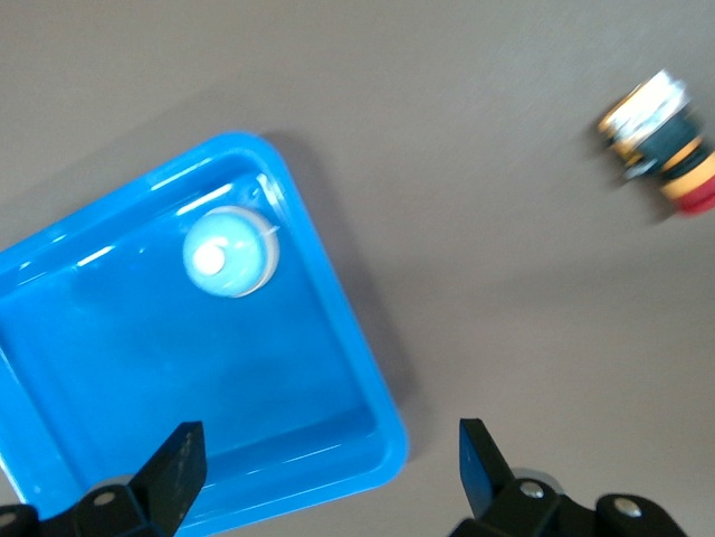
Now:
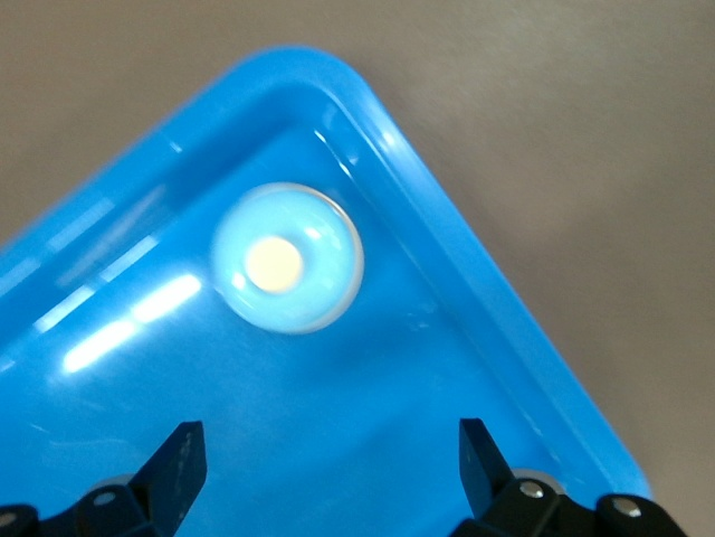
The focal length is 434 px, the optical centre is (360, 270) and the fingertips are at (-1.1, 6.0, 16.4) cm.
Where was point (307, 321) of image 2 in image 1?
[231, 291]
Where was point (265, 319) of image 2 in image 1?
[206, 287]
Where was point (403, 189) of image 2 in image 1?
[295, 226]
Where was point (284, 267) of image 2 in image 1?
[214, 262]
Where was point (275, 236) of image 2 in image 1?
[213, 243]
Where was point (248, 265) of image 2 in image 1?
[195, 258]
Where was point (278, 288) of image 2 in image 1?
[210, 273]
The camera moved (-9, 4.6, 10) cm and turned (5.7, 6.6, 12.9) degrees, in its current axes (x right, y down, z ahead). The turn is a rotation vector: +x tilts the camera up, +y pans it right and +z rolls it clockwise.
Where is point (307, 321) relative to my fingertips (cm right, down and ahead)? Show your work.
Same point in image 1: (231, 291)
Lens distortion: small
With the camera's turn undone = (231, 291) rotated by (-5.7, -6.6, -12.9) degrees = (186, 372)
Parallax in x = 186 - 307 = -121 px
Pixels from centre = 186 - 360 = -174 px
Depth = (focal length * move right - pixels from centre * move ahead) / parallax = (434 * (-9) - (-174) * 10) / (-121) = (-3906 - (-1740)) / (-121) = -2166 / (-121) = 17.9 cm
Right of the camera = (x - centre x) * depth / focal length = (307 - 360) * 17.9 / 434 = -2.2 cm
Down from the camera = (y - centre y) * depth / focal length = (321 - 270) * 17.9 / 434 = 2.1 cm
Offset = (right, down, depth) - fingertips = (-2.2, 2.1, 17.9) - (-1.1, 6.0, 16.4) = (-1.1, -3.9, 1.5) cm
Would closing now pinch that exact spot? no
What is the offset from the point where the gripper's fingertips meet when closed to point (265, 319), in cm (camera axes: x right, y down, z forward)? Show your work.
Same point in image 1: (206, 287)
Lens distortion: small
With the camera's turn undone = (206, 287) rotated by (-5.7, -6.6, -12.9) degrees = (158, 374)
Parallax in x = 158 - 265 = -107 px
Pixels from centre = 158 - 360 = -202 px
Depth = (focal length * move right - pixels from centre * move ahead) / parallax = (434 * (-9) - (-202) * 10) / (-107) = (-3906 - (-2020)) / (-107) = -1886 / (-107) = 17.6 cm
Right of the camera = (x - centre x) * depth / focal length = (265 - 360) * 17.6 / 434 = -3.9 cm
Down from the camera = (y - centre y) * depth / focal length = (319 - 270) * 17.6 / 434 = 2.0 cm
Offset = (right, down, depth) - fingertips = (-3.9, 2.0, 17.6) - (-1.1, 6.0, 16.4) = (-2.8, -4.0, 1.2) cm
Would closing now pinch that exact spot? no
